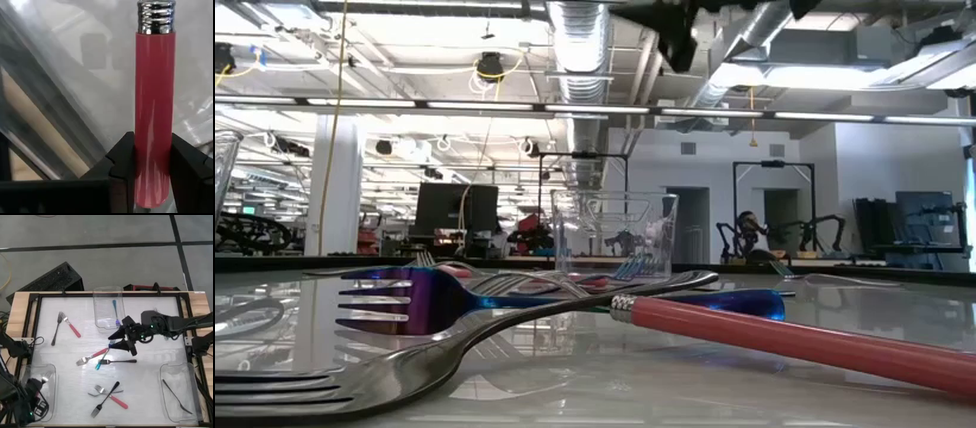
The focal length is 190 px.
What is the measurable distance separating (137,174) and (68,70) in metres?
0.143

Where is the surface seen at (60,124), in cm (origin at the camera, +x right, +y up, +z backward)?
(-5.1, -2.1, -22.6)

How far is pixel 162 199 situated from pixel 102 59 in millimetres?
142

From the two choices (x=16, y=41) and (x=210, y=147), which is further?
(x=210, y=147)

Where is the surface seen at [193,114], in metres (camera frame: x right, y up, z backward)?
(0.105, -0.010, -0.217)

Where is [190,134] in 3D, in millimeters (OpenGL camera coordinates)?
(108, -36, -232)

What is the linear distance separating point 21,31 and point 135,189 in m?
0.170

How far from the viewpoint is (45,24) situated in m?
0.182

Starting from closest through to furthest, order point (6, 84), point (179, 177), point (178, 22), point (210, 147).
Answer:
point (179, 177) < point (178, 22) < point (6, 84) < point (210, 147)

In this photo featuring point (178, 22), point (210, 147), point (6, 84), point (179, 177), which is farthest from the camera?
point (210, 147)

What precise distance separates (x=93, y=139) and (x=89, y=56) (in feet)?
0.333

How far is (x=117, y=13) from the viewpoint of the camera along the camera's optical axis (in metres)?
0.171

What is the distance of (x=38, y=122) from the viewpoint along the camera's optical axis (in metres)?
0.221

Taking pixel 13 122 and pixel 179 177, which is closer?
pixel 179 177

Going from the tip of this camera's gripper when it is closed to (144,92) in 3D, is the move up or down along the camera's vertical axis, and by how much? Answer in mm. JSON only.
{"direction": "up", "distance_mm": 26}

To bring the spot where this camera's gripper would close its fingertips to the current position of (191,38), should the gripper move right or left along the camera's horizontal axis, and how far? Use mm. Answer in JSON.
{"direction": "right", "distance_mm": 56}

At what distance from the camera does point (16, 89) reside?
204 mm

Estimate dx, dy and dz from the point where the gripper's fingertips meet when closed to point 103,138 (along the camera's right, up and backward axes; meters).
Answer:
(-0.028, -0.020, -0.135)

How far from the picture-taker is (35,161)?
0.247m

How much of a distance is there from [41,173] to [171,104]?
22.7 centimetres

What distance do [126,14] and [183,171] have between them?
0.477ft

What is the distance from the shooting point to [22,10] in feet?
0.583

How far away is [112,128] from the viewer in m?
0.235

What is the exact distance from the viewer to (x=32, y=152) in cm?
24.0

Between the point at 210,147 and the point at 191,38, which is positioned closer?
the point at 191,38

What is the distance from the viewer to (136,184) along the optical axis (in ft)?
0.296

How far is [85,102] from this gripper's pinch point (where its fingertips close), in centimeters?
12.5
